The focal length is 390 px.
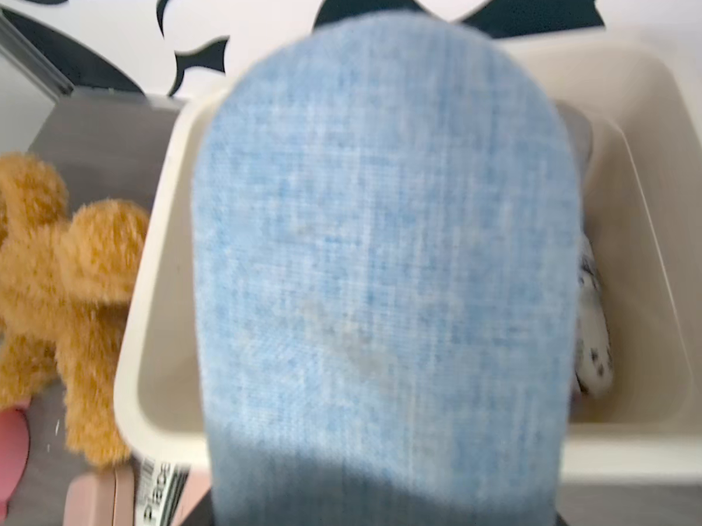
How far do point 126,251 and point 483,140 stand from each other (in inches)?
11.81

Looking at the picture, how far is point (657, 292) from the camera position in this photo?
0.222 metres

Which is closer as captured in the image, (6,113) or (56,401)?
(56,401)

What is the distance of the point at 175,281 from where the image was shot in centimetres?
24.6

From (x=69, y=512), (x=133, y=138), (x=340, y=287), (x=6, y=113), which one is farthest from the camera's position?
(x=6, y=113)

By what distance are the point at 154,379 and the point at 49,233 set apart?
0.244m

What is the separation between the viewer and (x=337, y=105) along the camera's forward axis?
0.054 meters

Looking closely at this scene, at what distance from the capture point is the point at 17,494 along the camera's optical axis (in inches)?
15.51

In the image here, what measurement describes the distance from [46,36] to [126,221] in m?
0.420

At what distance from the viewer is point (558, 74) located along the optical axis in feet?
0.786

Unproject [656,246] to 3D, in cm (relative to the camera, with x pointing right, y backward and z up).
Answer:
(18.6, -22.4, 1.0)

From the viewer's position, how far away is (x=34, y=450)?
406 millimetres

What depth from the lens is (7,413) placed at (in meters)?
0.407

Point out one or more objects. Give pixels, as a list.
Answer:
- light blue glasses case (384, 272)

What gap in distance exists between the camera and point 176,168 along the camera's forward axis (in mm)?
257

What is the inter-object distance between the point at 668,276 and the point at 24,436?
55.6 centimetres

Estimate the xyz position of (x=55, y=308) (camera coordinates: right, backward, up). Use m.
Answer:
(-0.258, -0.366, -0.037)

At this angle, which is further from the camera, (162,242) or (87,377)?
(87,377)
